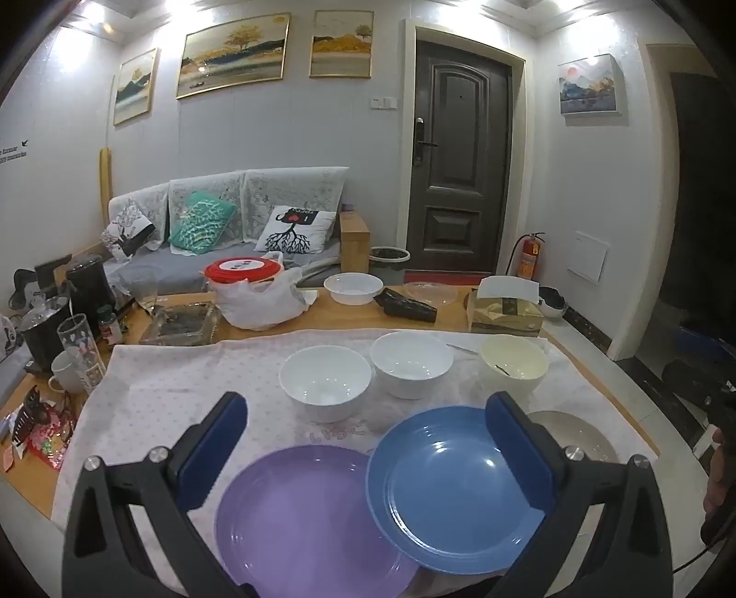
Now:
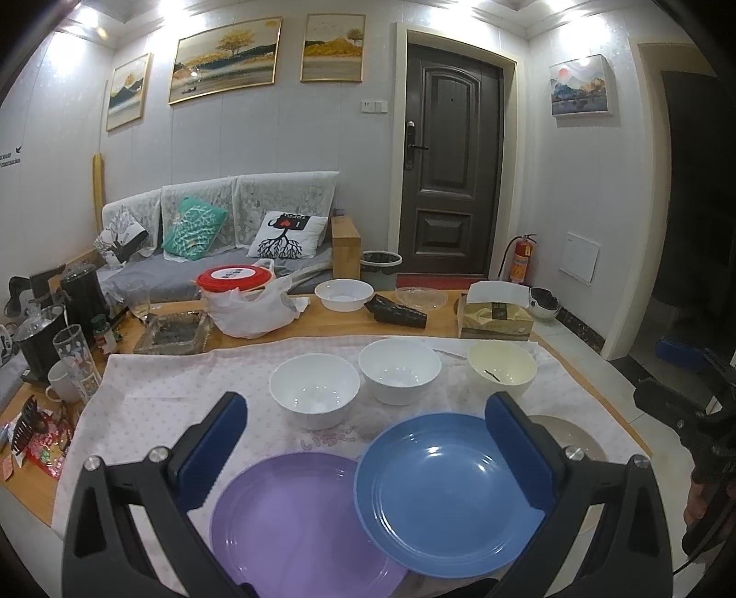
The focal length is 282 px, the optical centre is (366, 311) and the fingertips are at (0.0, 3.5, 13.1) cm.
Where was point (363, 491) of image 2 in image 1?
[374, 485]
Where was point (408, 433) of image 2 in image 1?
[420, 426]
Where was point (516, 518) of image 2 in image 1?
[528, 515]
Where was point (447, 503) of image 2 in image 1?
[459, 497]
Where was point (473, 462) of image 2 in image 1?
[485, 457]
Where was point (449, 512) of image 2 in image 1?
[461, 507]
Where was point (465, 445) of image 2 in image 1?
[477, 440]
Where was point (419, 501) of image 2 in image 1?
[432, 496]
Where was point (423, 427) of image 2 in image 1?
[435, 421]
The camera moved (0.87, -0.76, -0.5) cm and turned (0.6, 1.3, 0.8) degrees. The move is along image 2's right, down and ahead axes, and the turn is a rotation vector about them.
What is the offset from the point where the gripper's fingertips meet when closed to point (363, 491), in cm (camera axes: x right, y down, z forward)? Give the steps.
Match in image 1: (374, 485)
Lens distortion: too large to triangulate
Depth by eye ≈ 22.3 cm
Right of the camera ≈ -0.3 cm
Down from the camera ≈ 16.7 cm
Offset = (right, down, depth) − fingertips = (-0.3, 16.7, 22.3) − (0.0, 3.5, 13.1) = (-0.3, 13.2, 9.2) cm
Between the fingers? no
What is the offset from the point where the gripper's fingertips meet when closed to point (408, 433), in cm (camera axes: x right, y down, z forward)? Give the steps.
Match in image 1: (420, 426)
Lens distortion: small
Without the rotation = (420, 426) rotated by (-0.6, -1.3, -0.8) degrees = (415, 428)
Disparity in x = 415 − 408 = 7 px, too small to triangulate
Depth by eye ≈ 29.8 cm
Right of the camera ≈ 4.7 cm
Down from the camera ≈ 13.9 cm
Offset = (right, down, depth) − fingertips = (4.7, 13.9, 29.8) − (0.0, 3.5, 13.1) = (4.7, 10.4, 16.7) cm
Between the fingers? no
